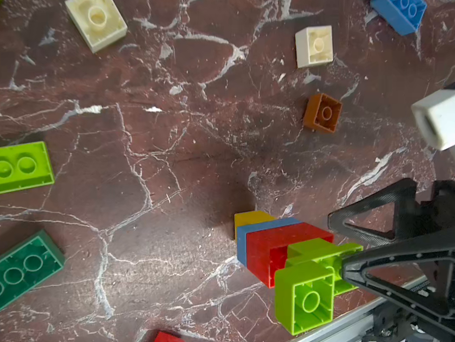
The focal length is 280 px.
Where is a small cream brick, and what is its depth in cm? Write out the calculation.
Position in the image: (97, 18)
Endpoints: (77, 28), (115, 7)
Apparent span = sqrt((115 - 77)^2 + (28 - 7)^2) = 43 px
Physical span ≈ 3.2 cm
Depth = focal length * physical span / apparent span = 280 * 3.2 / 43 = 20.8 cm
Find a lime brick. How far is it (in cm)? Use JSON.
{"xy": [1, 170], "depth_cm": 21.9}
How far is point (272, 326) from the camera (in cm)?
36.1
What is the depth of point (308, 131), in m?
0.332
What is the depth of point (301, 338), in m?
0.384
